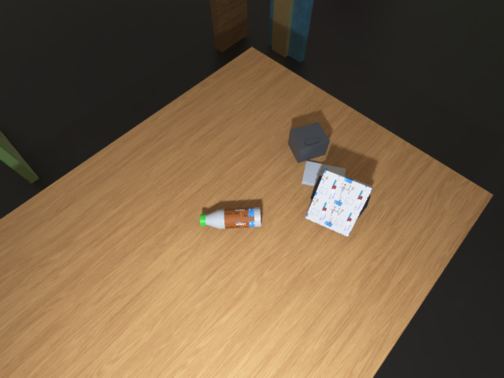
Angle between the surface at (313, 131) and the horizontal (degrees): 0°
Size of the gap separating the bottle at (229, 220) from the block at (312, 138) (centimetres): 18.9 centimetres
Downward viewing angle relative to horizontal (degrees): 61°
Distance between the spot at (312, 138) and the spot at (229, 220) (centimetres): 32.5 centimetres
